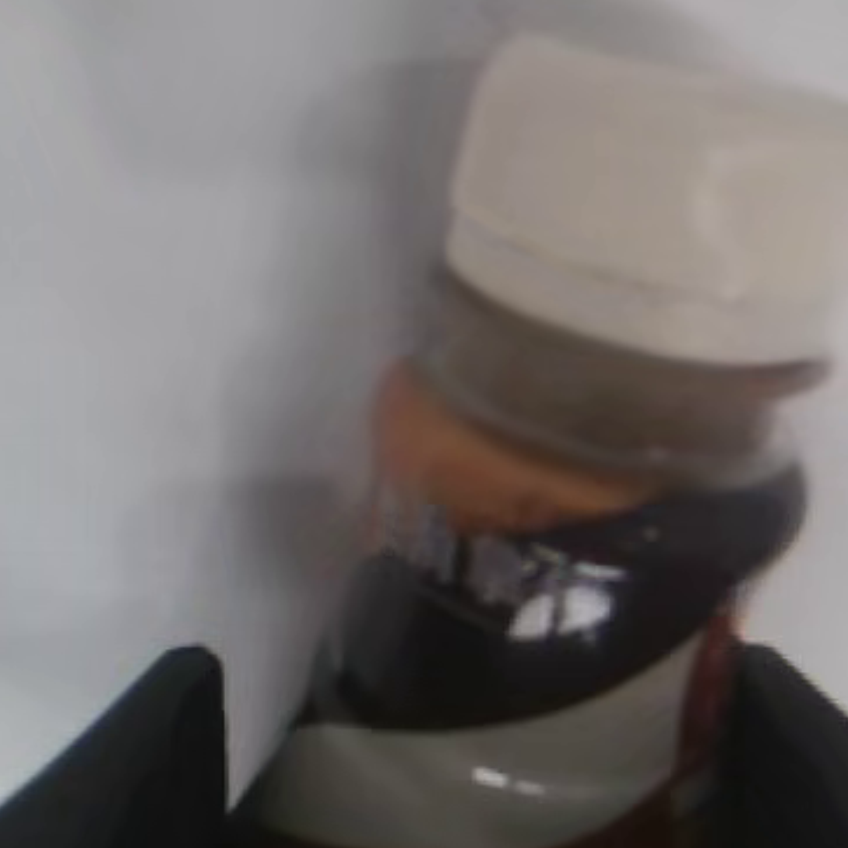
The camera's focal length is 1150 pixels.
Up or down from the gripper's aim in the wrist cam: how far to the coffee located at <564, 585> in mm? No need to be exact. 29 up
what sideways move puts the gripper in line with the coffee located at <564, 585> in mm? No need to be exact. 7 right
